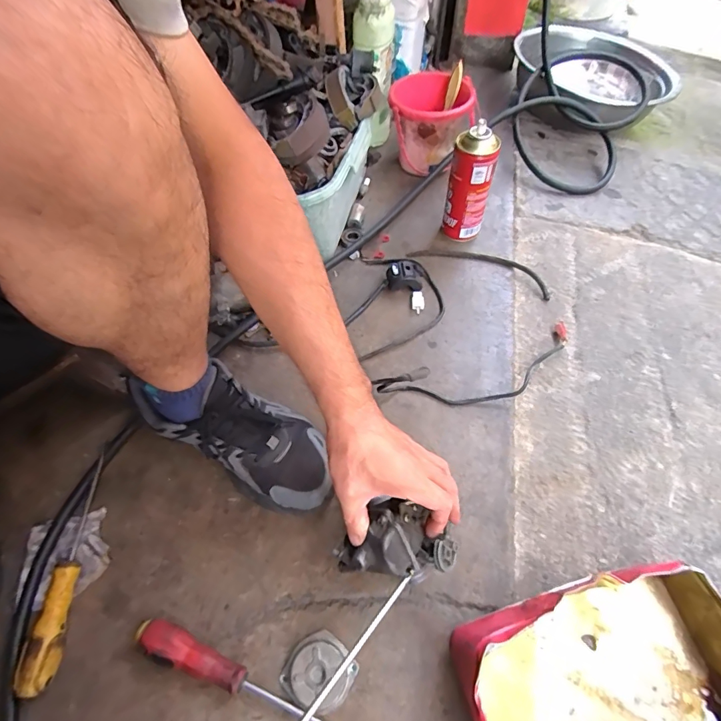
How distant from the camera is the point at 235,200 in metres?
0.31

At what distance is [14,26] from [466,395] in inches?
20.87

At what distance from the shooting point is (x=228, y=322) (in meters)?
0.64

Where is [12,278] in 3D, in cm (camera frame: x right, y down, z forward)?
(-16.1, -3.8, 19.7)

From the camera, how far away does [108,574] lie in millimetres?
470

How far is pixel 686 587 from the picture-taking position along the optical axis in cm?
44.6

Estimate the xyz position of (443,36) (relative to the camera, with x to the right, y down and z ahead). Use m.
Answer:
(0.205, -0.803, 1.054)

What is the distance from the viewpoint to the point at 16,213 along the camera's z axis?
0.17 meters

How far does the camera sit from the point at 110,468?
535 mm

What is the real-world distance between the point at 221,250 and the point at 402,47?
81.8cm

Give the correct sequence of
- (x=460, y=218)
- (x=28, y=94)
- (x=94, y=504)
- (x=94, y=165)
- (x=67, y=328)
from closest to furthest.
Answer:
(x=28, y=94) < (x=94, y=165) < (x=67, y=328) < (x=94, y=504) < (x=460, y=218)

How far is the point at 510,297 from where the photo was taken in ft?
2.21

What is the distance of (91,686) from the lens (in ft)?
1.36

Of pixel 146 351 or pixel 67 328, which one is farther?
pixel 146 351

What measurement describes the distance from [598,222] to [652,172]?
0.26 m

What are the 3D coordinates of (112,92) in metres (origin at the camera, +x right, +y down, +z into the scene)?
(-0.092, -0.099, 0.158)

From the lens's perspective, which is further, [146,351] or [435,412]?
[435,412]

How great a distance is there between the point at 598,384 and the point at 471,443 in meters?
0.22

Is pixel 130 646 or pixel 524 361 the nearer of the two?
pixel 130 646

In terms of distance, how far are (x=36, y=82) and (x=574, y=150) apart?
40.36 inches

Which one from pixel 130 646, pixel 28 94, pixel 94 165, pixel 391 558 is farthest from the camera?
pixel 130 646

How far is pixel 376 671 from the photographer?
41.3 centimetres

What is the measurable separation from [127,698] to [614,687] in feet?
1.55
